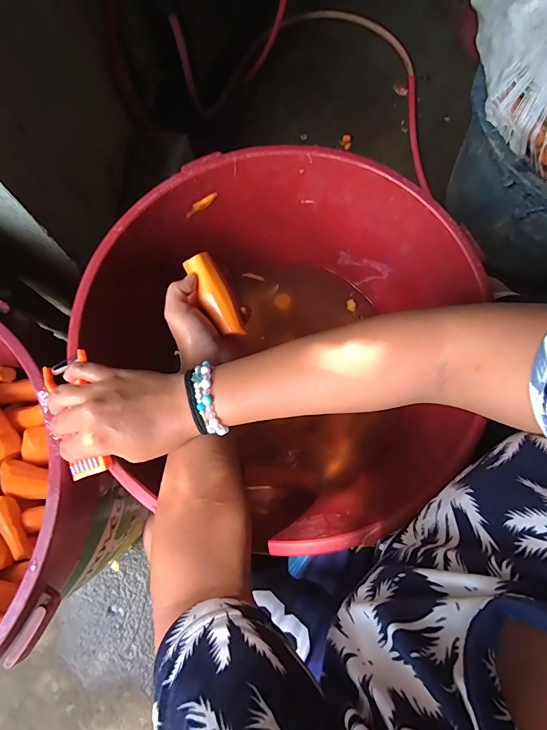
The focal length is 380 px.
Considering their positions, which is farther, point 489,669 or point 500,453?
point 500,453

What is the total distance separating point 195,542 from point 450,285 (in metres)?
0.40

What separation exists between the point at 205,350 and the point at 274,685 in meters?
0.26

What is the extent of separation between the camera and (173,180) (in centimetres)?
43.4

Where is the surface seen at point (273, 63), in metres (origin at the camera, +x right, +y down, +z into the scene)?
(0.001, -0.860, 1.091)

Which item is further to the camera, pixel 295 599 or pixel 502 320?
pixel 295 599

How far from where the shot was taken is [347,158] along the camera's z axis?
1.464ft

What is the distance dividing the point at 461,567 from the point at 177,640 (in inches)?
6.89

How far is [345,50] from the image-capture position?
1170mm

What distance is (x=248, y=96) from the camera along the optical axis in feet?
3.45

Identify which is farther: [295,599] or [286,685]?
[295,599]

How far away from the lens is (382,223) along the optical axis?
20.11 inches

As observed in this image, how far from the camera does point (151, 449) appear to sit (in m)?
0.30

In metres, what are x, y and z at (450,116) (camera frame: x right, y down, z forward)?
(0.525, -0.739, 1.136)

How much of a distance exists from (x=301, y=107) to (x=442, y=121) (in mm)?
420

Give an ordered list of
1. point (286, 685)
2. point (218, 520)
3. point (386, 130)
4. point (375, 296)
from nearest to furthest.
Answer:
point (286, 685) → point (218, 520) → point (375, 296) → point (386, 130)

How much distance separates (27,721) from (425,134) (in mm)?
1729

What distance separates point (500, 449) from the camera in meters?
0.26

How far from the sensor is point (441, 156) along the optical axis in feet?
3.66

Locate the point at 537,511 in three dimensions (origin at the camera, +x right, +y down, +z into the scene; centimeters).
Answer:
(13.7, 7.6, 19.9)

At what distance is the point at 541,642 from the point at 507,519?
66 millimetres

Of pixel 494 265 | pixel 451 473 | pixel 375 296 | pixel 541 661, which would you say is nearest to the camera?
pixel 541 661

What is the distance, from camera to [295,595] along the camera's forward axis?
36.4 cm
